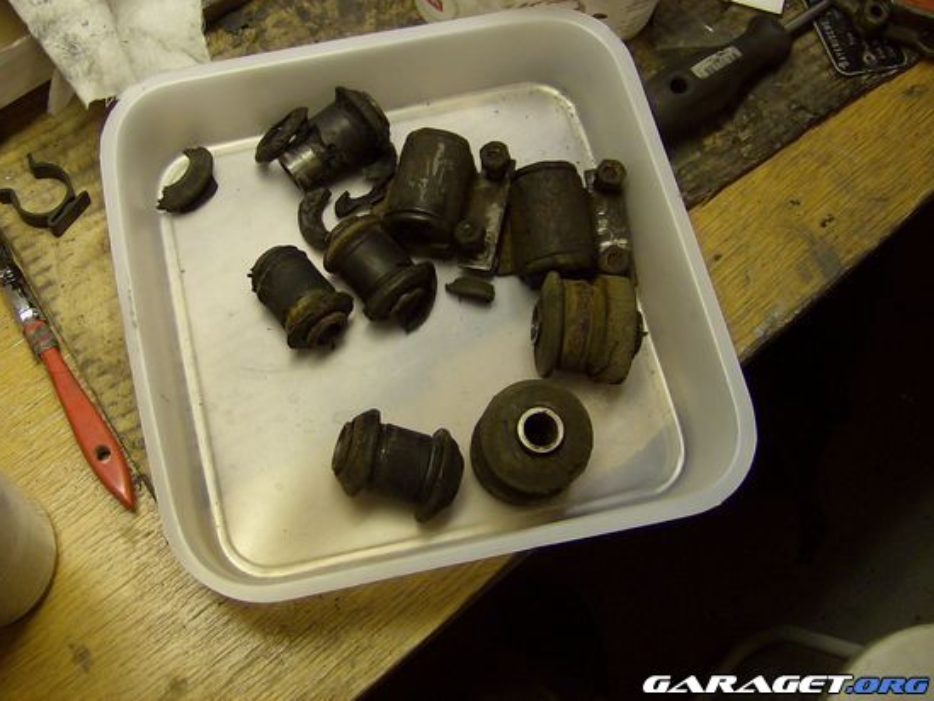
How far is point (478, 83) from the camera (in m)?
0.561
